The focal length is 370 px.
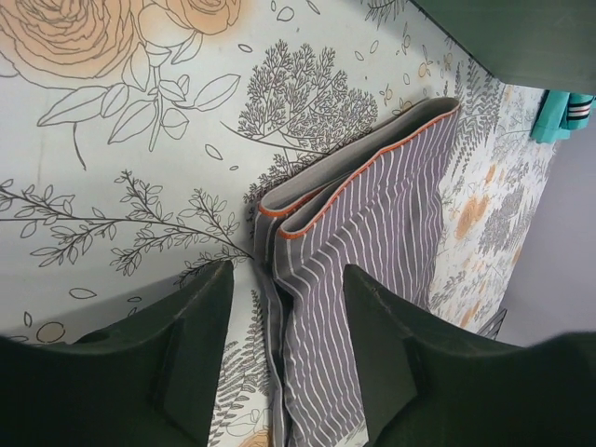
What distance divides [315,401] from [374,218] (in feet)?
0.41

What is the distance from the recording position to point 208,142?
12.7 cm

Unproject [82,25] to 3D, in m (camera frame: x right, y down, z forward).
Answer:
(-0.052, -0.050, 0.090)

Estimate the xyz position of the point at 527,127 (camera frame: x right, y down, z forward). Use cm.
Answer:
(27.4, -11.6, 41.8)

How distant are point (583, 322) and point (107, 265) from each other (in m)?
0.81

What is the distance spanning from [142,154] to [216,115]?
0.03 meters

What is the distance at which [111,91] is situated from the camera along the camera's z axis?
0.328 feet

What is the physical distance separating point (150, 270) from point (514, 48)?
22.2cm

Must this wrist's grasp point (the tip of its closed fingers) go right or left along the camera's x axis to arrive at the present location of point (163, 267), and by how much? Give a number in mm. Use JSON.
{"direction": "left", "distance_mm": 44}

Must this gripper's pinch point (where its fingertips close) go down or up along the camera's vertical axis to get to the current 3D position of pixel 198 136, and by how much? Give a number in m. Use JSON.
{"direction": "up", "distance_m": 0.049}

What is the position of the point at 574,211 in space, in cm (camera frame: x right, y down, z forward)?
(49.2, -2.6, 62.6)

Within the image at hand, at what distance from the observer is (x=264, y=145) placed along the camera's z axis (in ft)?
0.48

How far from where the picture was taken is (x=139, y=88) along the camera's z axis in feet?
0.34

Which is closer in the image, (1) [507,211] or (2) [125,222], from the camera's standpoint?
(2) [125,222]

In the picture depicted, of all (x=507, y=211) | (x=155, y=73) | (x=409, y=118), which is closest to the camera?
(x=155, y=73)

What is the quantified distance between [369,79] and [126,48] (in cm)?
11.8

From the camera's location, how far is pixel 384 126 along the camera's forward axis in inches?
7.96

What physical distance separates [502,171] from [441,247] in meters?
0.14

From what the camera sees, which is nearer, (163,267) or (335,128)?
(163,267)

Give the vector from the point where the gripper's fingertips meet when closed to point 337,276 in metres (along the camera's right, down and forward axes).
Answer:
(0.025, 0.007, 0.034)

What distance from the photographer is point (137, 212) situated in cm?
11.7

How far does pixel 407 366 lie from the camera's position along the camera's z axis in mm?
65

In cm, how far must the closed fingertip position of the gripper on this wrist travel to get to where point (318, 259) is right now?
2.1

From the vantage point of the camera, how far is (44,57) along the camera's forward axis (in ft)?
0.29

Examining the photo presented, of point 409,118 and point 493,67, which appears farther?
point 493,67

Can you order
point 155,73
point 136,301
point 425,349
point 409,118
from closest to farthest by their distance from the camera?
point 425,349 → point 155,73 → point 136,301 → point 409,118

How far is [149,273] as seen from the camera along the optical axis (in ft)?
0.42
